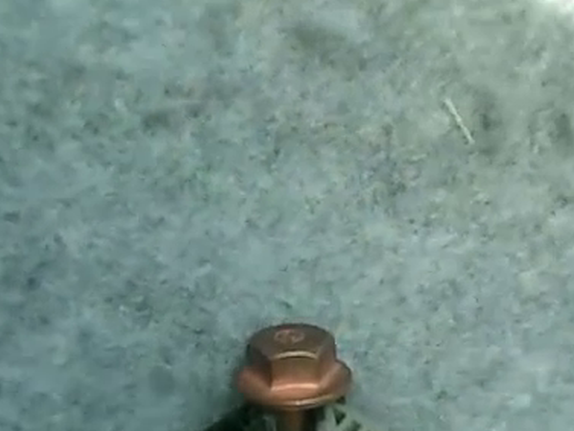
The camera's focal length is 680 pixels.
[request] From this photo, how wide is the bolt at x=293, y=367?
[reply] 1.8 centimeters
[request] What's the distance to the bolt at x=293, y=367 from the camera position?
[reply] 10.7 centimeters
